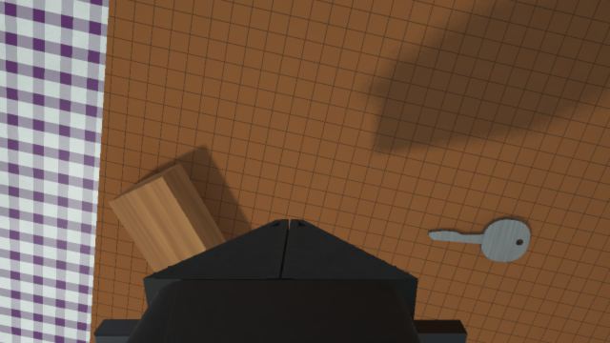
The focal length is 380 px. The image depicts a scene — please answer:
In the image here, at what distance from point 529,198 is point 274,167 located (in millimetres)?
141

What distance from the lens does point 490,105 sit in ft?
0.634

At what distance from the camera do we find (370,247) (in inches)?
8.61

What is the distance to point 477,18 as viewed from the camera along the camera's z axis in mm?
182

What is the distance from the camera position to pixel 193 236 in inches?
7.57

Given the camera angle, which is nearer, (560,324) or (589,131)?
(589,131)

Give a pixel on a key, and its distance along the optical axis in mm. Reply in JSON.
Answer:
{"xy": [493, 238], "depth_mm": 211}

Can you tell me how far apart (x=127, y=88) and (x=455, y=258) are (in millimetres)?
204

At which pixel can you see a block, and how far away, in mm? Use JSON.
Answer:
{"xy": [167, 218], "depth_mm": 190}

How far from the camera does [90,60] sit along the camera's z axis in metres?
0.194

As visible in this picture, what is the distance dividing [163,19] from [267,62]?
55 millimetres

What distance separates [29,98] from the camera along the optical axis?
200 millimetres

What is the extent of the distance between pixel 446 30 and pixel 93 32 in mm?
175

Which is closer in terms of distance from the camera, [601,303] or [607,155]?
[607,155]

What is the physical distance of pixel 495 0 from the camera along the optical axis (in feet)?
0.588

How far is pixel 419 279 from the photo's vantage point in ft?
0.734

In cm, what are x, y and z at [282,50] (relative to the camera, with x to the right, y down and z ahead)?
(-1.1, -6.1, 18.9)

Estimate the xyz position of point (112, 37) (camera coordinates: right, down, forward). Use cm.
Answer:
(-9.7, -6.7, 19.0)
